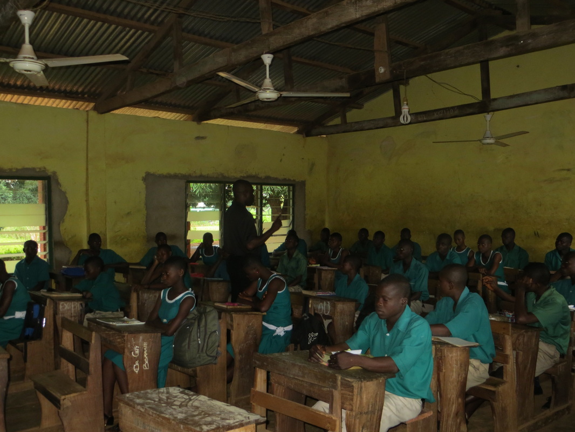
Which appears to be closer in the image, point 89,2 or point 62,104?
point 89,2

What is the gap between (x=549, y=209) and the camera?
851 centimetres

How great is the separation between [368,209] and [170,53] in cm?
521

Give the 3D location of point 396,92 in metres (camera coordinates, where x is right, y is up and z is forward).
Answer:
(1.86, 2.10, 9.16)

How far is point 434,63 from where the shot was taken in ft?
20.5

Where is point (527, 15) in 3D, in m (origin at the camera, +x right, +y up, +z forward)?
(2.40, 2.00, 5.36)

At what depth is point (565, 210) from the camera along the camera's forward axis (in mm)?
8352

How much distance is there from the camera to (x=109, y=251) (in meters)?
7.68

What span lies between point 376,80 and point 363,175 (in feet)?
15.1

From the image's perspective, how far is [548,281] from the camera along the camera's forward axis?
4.17m

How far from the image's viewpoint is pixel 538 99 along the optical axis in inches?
292

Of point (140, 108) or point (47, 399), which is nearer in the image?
point (47, 399)

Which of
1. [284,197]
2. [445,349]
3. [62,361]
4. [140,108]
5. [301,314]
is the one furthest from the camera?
[284,197]

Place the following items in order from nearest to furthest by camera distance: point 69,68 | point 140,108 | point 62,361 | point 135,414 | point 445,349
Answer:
point 135,414 → point 445,349 → point 62,361 → point 69,68 → point 140,108

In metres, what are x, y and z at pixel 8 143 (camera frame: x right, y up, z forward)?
(-3.88, 1.01, 7.46)

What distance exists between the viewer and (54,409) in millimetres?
3791

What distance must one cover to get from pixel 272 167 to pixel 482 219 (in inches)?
157

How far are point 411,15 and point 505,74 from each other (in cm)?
215

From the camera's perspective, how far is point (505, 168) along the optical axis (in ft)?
29.6

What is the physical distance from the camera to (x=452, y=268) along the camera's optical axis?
358 cm

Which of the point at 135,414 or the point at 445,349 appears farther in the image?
the point at 445,349

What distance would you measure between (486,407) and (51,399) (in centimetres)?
328

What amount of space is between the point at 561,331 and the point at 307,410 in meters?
2.53
